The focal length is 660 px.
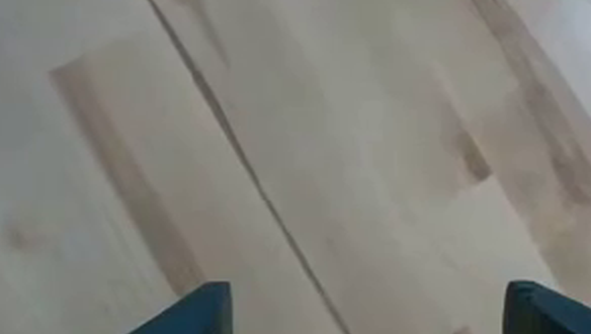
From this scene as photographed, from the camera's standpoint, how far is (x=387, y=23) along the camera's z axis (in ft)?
0.880

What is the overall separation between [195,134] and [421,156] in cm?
8.8

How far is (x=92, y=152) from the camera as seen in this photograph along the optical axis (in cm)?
23.0

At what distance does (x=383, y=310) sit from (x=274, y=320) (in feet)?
0.136

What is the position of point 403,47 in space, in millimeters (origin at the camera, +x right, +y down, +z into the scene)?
(44, -48, 267)

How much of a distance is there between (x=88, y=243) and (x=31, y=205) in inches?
0.88

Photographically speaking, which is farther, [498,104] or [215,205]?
[498,104]

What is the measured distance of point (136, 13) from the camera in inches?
9.64

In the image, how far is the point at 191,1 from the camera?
0.251 m

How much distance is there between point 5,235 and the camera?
8.57 inches

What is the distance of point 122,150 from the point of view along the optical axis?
0.233m

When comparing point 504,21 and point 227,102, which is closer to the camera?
point 227,102

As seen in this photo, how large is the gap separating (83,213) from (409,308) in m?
0.122

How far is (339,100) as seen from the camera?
0.840ft

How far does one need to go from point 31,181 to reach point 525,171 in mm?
189

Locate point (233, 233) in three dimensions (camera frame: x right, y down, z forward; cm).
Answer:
(-2.2, 2.4, 23.5)

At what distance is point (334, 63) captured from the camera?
0.259 metres

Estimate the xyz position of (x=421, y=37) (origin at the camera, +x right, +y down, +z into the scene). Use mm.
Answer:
(52, -53, 271)

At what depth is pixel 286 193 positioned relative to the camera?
24.3 centimetres

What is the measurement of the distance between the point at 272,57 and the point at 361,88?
0.037 metres

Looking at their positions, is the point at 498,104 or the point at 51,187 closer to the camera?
the point at 51,187

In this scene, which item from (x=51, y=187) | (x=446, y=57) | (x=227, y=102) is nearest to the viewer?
(x=51, y=187)

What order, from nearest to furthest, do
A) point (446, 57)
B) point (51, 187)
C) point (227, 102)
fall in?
point (51, 187) < point (227, 102) < point (446, 57)
